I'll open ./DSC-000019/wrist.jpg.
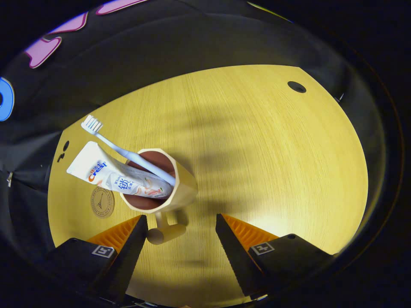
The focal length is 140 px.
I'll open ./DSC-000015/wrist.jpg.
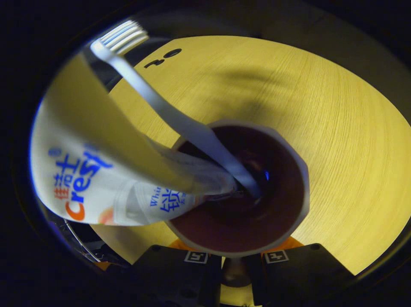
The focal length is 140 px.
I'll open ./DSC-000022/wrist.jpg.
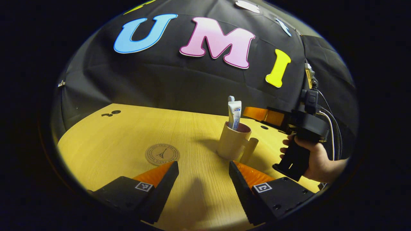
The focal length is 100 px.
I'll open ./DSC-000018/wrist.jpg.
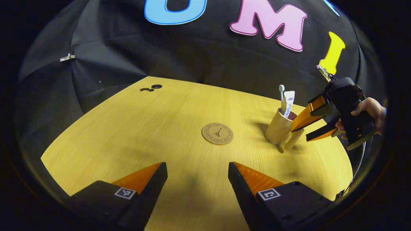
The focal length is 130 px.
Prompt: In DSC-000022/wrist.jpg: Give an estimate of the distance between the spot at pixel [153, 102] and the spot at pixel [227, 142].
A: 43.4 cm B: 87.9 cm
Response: A

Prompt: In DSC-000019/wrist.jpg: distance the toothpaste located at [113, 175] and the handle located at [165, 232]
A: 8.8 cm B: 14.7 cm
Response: A

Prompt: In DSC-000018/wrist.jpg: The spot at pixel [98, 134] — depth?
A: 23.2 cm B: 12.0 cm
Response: A

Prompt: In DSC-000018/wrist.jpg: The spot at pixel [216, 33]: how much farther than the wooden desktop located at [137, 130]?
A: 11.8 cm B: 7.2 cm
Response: A

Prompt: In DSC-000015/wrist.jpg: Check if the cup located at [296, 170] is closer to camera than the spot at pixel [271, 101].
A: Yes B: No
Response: A

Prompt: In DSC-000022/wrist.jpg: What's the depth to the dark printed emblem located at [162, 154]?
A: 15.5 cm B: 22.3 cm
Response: B

